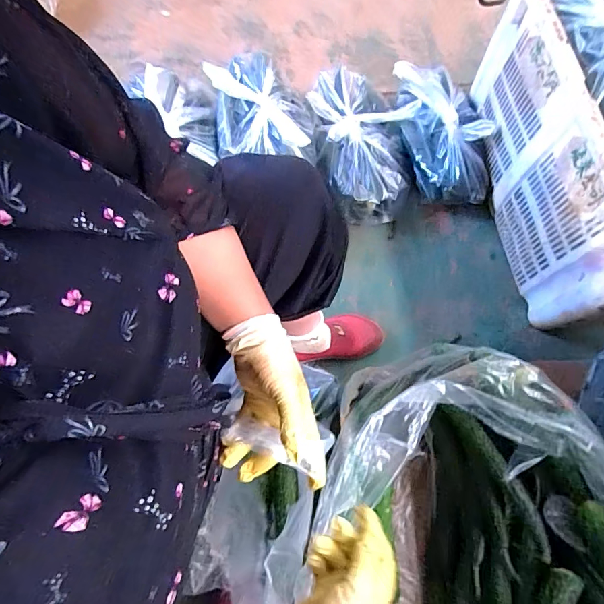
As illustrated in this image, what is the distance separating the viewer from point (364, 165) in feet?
2.799

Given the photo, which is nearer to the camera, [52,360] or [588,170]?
[52,360]

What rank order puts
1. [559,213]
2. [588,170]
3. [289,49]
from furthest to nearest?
1. [289,49]
2. [559,213]
3. [588,170]

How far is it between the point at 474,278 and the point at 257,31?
33.48 inches

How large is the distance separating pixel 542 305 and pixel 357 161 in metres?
0.476

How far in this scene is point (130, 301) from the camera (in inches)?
8.64

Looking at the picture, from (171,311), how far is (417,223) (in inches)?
31.79

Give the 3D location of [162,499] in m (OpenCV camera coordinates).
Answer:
(-0.073, 0.103, 0.205)

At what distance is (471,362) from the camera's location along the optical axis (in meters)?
0.532

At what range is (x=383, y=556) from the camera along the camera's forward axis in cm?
38.3

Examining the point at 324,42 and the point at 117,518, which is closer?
the point at 117,518

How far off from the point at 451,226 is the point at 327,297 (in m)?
0.533

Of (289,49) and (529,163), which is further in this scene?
(289,49)

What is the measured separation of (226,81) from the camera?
779mm

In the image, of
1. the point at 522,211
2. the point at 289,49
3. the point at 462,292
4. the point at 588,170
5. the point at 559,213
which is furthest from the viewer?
the point at 289,49

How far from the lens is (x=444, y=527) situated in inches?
23.95

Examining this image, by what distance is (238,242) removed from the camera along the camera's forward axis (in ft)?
1.285

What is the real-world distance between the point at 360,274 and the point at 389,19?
2.640 feet

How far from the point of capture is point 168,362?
0.727 ft

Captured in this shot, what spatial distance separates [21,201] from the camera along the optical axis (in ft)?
0.578

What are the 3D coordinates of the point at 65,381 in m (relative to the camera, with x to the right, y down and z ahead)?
(-0.116, 0.039, 0.192)

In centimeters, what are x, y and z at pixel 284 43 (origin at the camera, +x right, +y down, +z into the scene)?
(-4.5, -67.7, 103.9)

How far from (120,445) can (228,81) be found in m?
0.772
